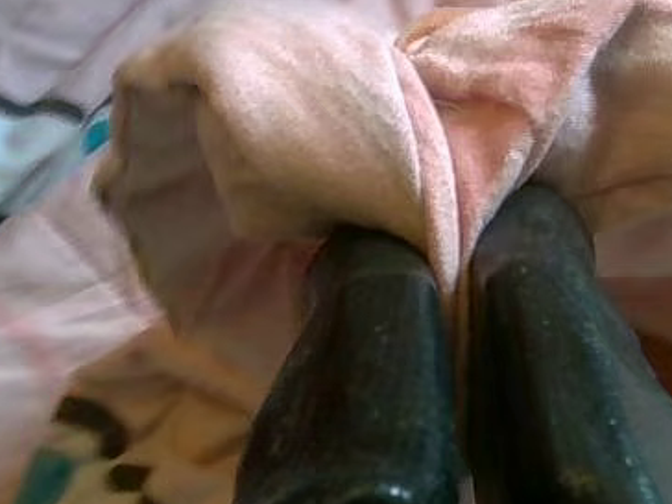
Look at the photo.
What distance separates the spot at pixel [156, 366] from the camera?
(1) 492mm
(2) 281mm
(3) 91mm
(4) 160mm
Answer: 2
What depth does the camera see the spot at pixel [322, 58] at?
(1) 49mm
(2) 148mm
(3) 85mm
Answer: 3
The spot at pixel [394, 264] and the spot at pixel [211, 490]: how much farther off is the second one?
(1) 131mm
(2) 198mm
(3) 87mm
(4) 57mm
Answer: 2
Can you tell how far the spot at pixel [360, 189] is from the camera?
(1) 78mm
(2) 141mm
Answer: 1
